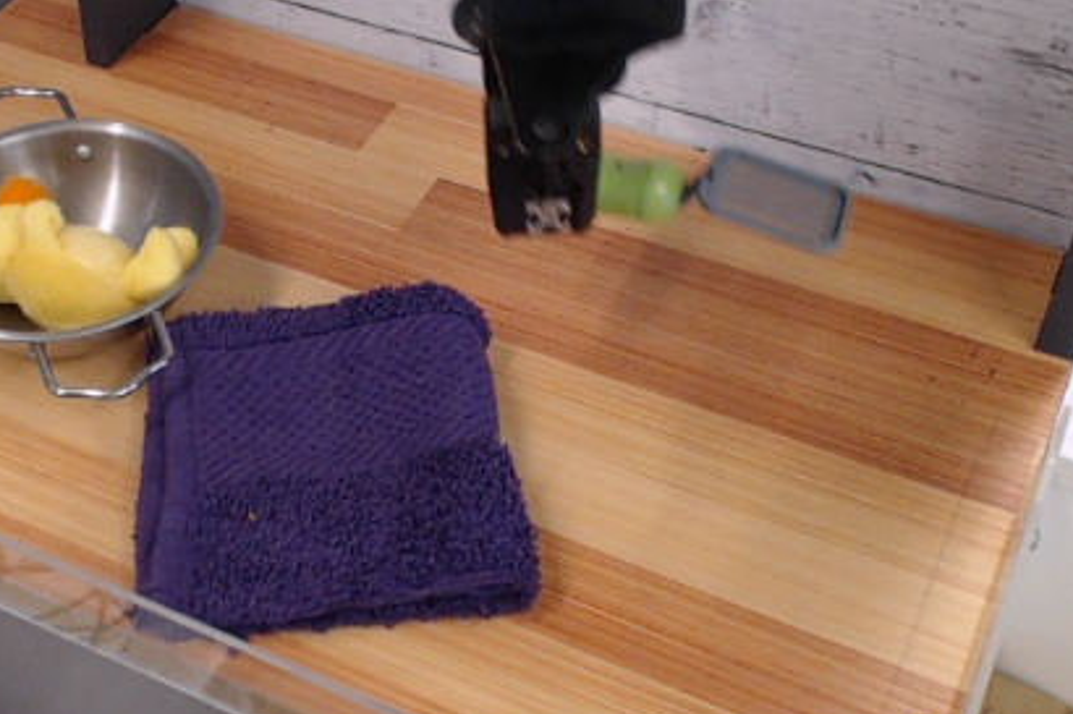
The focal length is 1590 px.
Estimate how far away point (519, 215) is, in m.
0.428
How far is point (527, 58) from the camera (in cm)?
38.4
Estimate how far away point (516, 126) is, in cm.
39.0
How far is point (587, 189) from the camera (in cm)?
41.0
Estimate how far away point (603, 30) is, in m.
0.385
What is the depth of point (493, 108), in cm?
39.6
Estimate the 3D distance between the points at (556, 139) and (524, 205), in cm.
5.9
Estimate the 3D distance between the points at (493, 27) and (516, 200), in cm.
5.5
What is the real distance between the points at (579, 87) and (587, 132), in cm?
1.8
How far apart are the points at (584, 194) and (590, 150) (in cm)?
2.3
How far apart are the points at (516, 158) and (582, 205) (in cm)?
3.5
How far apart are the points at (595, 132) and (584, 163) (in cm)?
1.1
